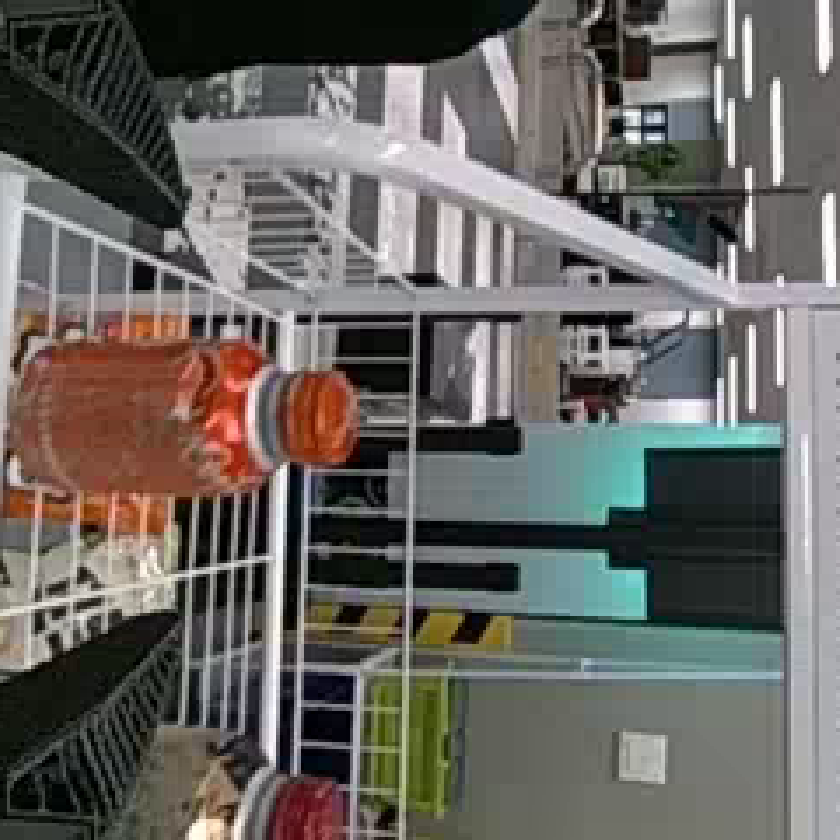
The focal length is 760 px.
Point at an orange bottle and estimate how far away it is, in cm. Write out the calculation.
Location: (145, 418)
Endpoints: (12, 420), (355, 420)
Apparent size = 355 - 12 = 343 px
Real size ≈ 13.2 cm
Depth = focal length * real size / apparent size = 760 * 13.2 / 343 = 29.2 cm
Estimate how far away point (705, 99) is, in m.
9.265
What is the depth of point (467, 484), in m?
2.202
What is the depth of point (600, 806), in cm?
202.8
